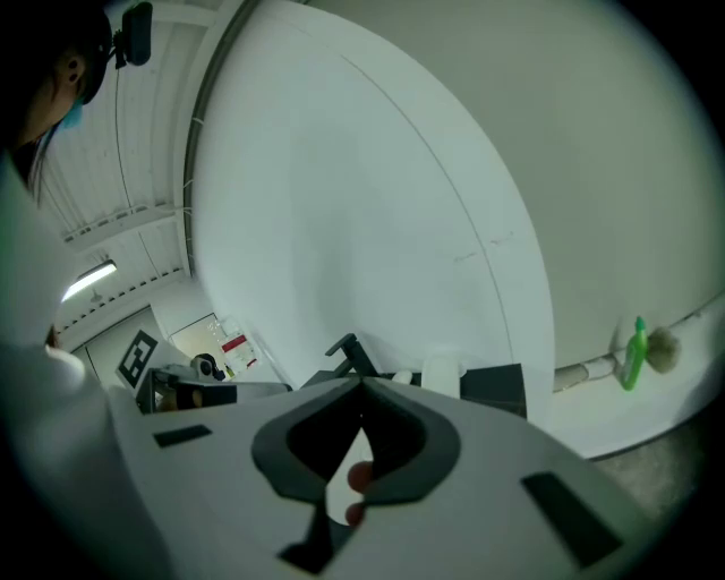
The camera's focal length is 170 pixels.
Operator: Please estimate how far the spot at 297,179 lies from the spot at 404,237. (in mm) Answer in JSON.
Robot: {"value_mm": 345}
Operator: From where this photo was taken, how far away is the spot at 274,337? (in mm) Answer in JSON.
Robot: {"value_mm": 931}
Operator: Depth of the spot at 262,233 from the viewer? (in mm) Answer in JSON.
Robot: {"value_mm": 600}
